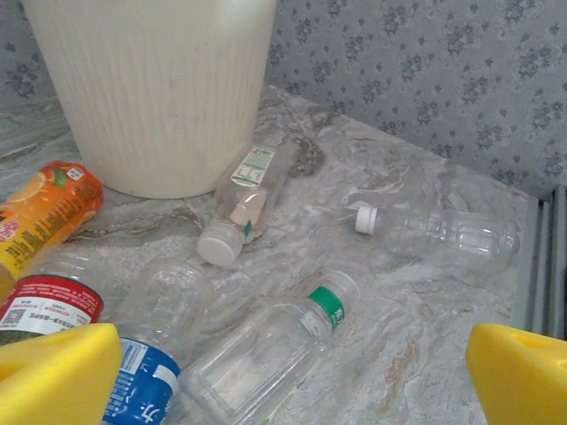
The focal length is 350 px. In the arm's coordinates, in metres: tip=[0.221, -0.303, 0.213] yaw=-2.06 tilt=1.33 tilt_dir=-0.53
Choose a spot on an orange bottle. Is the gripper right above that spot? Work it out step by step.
Orange bottle: at (62, 197)
Going straight down, the gripper lands: below the picture
Gap right in the picture ≈ -0.193 m
Gap up in the picture ≈ 0.202 m
Picture right, in the arm's axes = (cos(yaw), sin(yaw)) = (cos(-2.06), sin(-2.06)) = (-0.470, -0.883)
Picture up, in the arm's axes = (-sin(yaw), cos(yaw)) = (0.883, -0.470)
Move = gap right × picture right + gap up × picture up = -0.193 × (-0.470, -0.883) + 0.202 × (0.883, -0.470) = (0.269, 0.075) m
Target = tip + move = (0.221, -0.303) + (0.269, 0.075) = (0.490, -0.228) m
Length of the move = √(0.269² + 0.075²) = 0.279 m
Lined up (within 0.02 m)? 0.279 ≥ 0.02, so no
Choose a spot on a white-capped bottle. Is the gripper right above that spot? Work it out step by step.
White-capped bottle: at (249, 189)
Going straight down, the gripper lands: below the picture
Gap right in the picture ≈ -0.024 m
Gap up in the picture ≈ 0.241 m
Picture right, in the arm's axes = (cos(yaw), sin(yaw)) = (cos(-2.06), sin(-2.06)) = (-0.470, -0.883)
Picture up, in the arm's axes = (-sin(yaw), cos(yaw)) = (0.883, -0.470)
Move = gap right × picture right + gap up × picture up = -0.024 × (-0.470, -0.883) + 0.241 × (0.883, -0.470) = (0.224, -0.092) m
Target = tip + move = (0.221, -0.303) + (0.224, -0.092) = (0.445, -0.395) m
Length of the move = √(0.224² + (-0.092)²) = 0.242 m
Lined up (within 0.02 m)? 0.242 ≥ 0.02, so no
